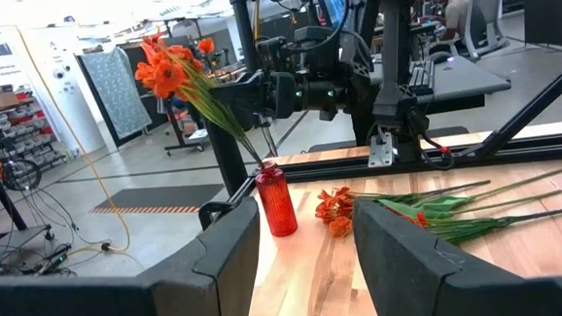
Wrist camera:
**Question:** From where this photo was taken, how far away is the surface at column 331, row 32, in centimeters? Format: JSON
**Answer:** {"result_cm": 50.6}

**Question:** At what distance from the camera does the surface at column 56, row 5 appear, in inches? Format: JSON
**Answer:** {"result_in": 191.6}

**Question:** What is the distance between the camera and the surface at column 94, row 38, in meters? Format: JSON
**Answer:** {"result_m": 5.268}

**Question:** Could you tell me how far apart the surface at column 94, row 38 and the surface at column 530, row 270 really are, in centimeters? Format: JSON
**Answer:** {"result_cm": 637.2}

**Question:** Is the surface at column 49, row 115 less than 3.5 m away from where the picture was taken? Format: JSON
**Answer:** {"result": false}

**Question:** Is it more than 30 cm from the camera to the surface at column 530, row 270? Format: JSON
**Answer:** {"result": true}

